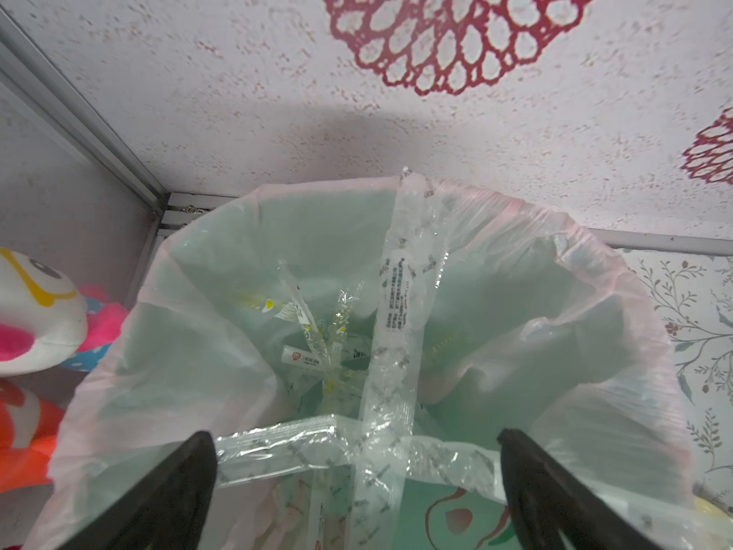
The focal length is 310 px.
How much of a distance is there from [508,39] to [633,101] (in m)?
0.139

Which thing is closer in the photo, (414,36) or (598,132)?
(414,36)

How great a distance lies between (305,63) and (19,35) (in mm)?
247

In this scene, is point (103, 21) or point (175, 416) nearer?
point (175, 416)

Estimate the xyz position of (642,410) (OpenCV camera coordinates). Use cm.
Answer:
(10.5, 4.8, 11.8)

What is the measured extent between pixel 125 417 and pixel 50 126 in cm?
37.1

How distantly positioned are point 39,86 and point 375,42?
32.7cm

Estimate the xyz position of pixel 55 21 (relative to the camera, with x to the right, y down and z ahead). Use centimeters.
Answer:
(-27.2, -20.9, 26.6)

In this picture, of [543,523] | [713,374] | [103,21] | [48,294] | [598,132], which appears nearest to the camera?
[543,523]

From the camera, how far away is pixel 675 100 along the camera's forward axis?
0.901 ft

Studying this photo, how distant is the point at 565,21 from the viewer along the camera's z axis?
0.230 metres

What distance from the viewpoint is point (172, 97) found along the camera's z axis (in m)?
0.324

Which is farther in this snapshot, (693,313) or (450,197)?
(693,313)

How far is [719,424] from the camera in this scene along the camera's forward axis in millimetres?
339

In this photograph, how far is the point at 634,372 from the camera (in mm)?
121

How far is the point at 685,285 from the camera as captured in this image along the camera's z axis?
15.40 inches

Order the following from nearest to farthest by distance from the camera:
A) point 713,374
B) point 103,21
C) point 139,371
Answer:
point 139,371, point 103,21, point 713,374

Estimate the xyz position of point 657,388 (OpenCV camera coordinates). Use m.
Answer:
(0.109, 0.040, 0.116)

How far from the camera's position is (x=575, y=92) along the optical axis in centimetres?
27.7

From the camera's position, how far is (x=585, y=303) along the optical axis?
0.136m

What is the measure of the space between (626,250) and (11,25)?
0.686m

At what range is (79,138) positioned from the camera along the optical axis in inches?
13.73

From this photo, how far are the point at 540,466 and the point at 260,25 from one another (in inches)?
12.83
